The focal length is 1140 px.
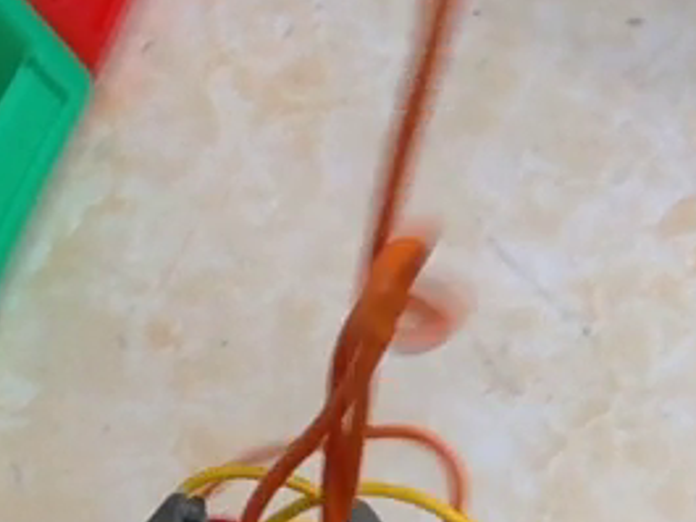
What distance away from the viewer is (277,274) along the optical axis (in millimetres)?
424

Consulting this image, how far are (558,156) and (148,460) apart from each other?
212mm

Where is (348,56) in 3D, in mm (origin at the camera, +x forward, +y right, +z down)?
(493, -1, -85)

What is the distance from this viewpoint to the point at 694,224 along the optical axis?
0.465 m

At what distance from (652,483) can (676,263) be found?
0.318ft

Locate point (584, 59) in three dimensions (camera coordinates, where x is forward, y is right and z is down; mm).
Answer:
(510, 101, -86)

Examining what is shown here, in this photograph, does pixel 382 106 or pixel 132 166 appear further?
pixel 382 106

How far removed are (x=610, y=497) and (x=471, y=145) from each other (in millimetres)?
157

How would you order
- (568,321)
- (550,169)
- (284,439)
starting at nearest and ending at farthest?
1. (284,439)
2. (568,321)
3. (550,169)

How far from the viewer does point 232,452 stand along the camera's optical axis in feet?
1.245

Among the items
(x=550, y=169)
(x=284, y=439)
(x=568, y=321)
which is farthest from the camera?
(x=550, y=169)

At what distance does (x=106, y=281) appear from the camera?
41.2 cm

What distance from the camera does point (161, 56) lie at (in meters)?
0.479

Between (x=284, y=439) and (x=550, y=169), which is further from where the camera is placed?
(x=550, y=169)

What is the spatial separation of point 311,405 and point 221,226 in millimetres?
82

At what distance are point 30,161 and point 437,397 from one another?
6.53 inches

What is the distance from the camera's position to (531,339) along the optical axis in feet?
1.388

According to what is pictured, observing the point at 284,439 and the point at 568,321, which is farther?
the point at 568,321

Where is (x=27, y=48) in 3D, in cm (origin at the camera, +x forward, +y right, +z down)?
(40.4, -11.4, -7.5)

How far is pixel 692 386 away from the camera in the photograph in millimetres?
421

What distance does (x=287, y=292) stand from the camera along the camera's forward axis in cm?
42.1

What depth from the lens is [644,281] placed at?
1.460ft
